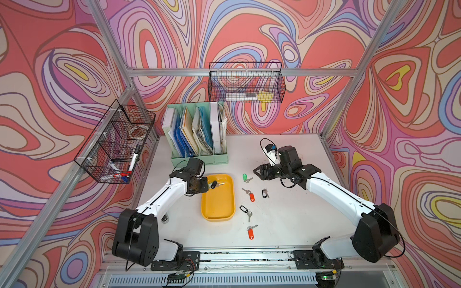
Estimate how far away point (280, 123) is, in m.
1.210
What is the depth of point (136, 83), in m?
0.970
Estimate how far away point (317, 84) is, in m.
0.987
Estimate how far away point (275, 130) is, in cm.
125.0
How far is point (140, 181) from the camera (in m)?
1.058
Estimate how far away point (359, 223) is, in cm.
42.6
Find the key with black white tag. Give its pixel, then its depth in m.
(241, 207), 0.903 m
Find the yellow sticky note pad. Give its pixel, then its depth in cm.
(263, 96), 93.1 cm
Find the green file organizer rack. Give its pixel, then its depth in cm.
(196, 132), 93.3 cm
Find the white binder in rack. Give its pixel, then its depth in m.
(215, 127), 0.954 m
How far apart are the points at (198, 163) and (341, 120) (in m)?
0.918
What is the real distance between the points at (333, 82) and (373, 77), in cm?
18.2
